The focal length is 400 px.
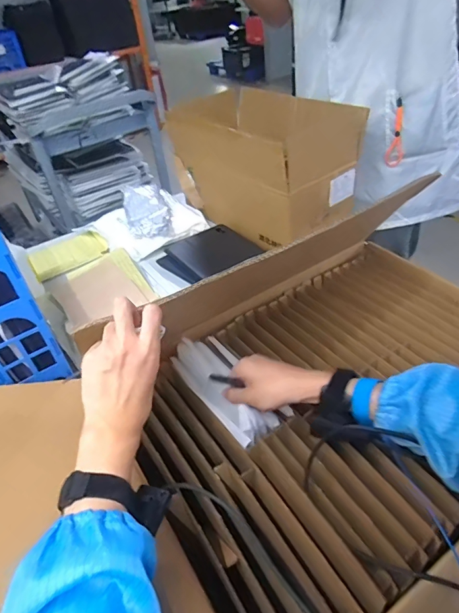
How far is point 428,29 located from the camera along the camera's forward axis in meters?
0.874

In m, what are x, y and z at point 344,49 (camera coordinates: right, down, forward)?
(0.259, -0.577, 0.902)

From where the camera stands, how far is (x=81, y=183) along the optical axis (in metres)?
1.623

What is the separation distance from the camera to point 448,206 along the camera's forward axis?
3.313 ft

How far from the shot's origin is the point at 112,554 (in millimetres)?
265

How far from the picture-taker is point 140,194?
3.389ft

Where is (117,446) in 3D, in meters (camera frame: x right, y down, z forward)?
(-0.102, 0.128, 0.367)

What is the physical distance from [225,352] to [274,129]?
0.569 meters

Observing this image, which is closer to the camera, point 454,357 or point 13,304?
point 13,304

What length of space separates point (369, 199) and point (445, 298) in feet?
1.461

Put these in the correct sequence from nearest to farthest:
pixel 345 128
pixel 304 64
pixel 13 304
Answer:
pixel 13 304, pixel 345 128, pixel 304 64

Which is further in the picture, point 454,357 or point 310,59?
point 310,59

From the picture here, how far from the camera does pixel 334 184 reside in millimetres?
841

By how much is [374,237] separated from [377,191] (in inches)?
4.98

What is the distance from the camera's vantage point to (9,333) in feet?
1.747

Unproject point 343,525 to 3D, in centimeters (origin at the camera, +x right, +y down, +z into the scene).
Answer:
(12.8, 24.5, 44.9)

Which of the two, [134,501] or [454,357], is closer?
[134,501]

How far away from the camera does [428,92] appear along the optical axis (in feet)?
3.016

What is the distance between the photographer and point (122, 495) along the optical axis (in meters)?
0.333

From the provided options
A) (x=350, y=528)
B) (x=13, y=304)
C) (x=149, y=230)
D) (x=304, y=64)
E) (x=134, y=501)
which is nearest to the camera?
(x=134, y=501)

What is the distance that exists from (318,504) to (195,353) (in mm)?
277

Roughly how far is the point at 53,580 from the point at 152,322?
21.1 centimetres

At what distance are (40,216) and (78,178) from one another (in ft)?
2.638
